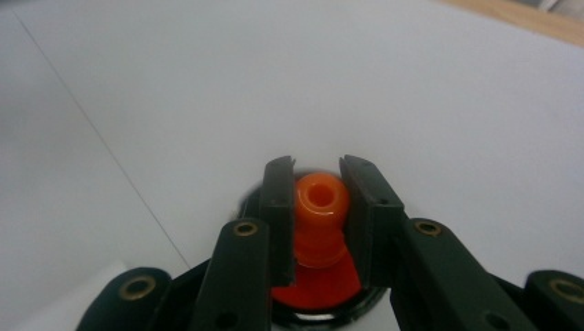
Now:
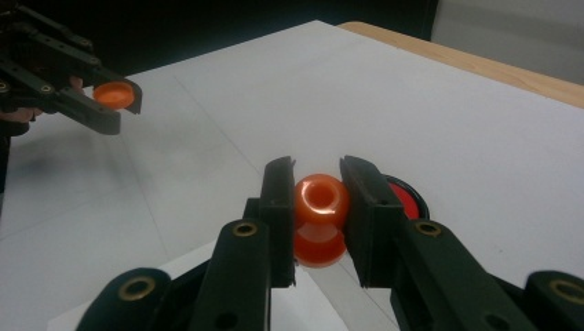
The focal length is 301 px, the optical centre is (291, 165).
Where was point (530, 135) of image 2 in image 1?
[522, 87]
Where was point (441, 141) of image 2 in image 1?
[405, 100]
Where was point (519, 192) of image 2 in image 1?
[520, 179]
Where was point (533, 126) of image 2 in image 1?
[524, 72]
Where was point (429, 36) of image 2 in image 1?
out of view
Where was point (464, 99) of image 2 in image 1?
[433, 36]
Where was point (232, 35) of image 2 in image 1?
out of view
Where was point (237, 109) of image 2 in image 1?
[104, 61]
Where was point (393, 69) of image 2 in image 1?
out of view
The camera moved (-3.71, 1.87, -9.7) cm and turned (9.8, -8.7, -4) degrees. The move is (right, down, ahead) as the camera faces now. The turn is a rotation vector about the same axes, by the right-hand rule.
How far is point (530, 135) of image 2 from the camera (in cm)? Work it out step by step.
In image 1: (522, 87)
Lens distortion: small
With the camera's turn undone = (522, 87) rotated by (-9.8, 8.7, 4) degrees = (601, 153)
Disparity in x = 601 − 530 = 71 px
Pixels from centre = 601 − 291 = 310 px
Depth = (focal length × move right − pixels from centre × move ahead) ÷ disparity = (301 × (-3.71) − 310 × (-9.7)) ÷ 71 = (-1116.71 − (-3007)) ÷ 71 = 1890.29 ÷ 71 = 26.6 cm
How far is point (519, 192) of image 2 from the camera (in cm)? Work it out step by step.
In image 1: (520, 179)
Lens distortion: small
With the camera's turn undone = (520, 179) rotated by (-9.8, 8.7, 4) degrees = (607, 258)
Disparity in x = 607 − 519 = 88 px
Pixels from centre = 607 − 291 = 316 px
Depth = (focal length × move right − pixels from centre × move ahead) ÷ disparity = (301 × (-3.71) − 316 × (-9.7)) ÷ 88 = (-1116.71 − (-3065.2)) ÷ 88 = 1948.49 ÷ 88 = 22.1 cm
